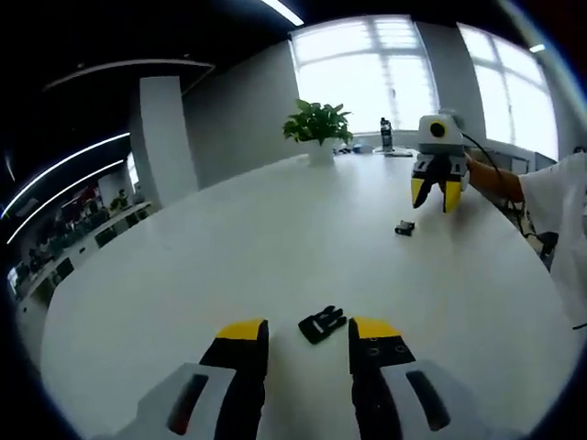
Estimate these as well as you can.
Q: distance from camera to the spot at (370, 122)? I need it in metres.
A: 2.03m
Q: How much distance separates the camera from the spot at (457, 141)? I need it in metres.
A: 0.19m
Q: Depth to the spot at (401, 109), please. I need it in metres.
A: 1.79m
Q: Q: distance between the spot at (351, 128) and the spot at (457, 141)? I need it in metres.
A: 2.32m
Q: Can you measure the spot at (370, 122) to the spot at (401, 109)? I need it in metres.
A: 0.45m
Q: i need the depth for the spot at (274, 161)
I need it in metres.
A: 2.69m
